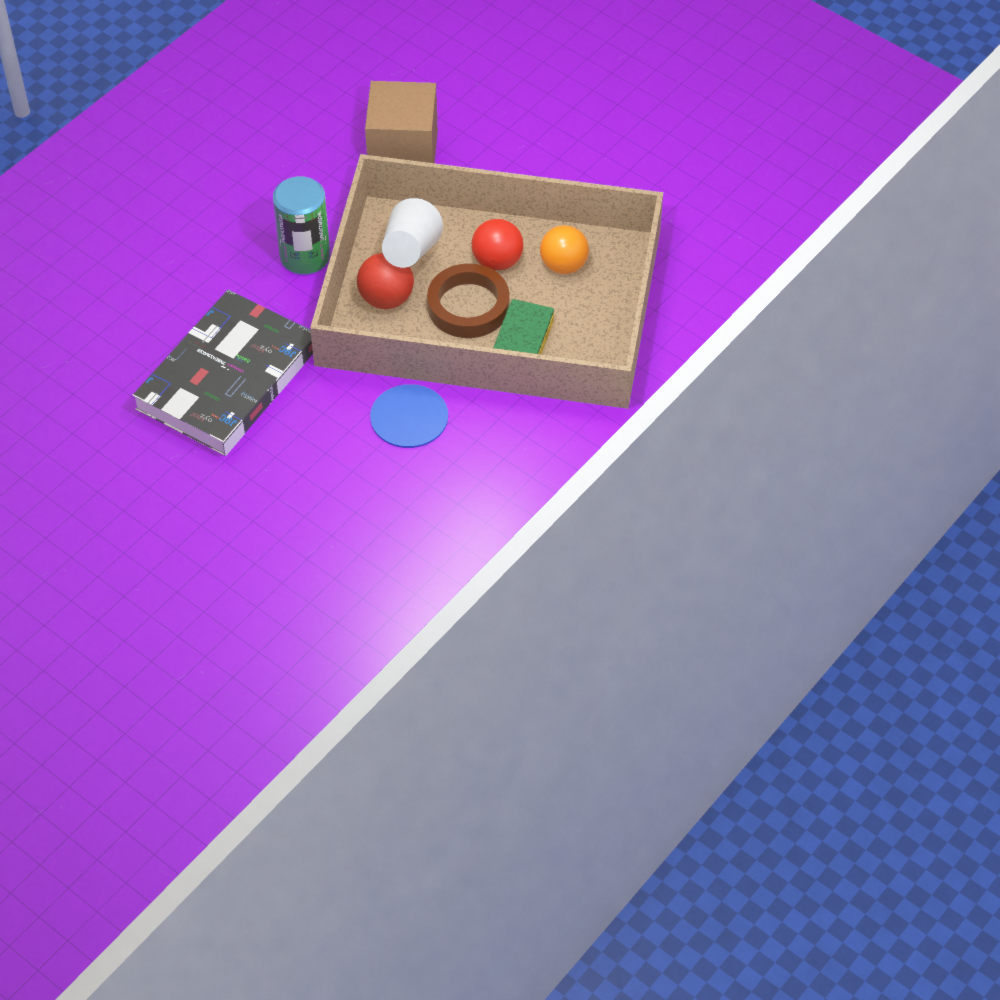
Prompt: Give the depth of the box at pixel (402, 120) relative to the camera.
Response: Approx. 3.04 m

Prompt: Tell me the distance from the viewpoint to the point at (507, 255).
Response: Approx. 2.96 m

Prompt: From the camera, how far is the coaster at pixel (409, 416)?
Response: Approx. 2.86 m

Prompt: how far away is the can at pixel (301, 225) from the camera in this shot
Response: Approx. 2.92 m

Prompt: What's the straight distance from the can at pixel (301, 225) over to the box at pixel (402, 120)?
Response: Approx. 0.23 m

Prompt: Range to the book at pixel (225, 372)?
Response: Approx. 2.87 m

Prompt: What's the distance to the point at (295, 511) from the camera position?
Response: Approx. 2.79 m

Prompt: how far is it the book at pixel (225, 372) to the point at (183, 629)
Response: Approx. 0.36 m

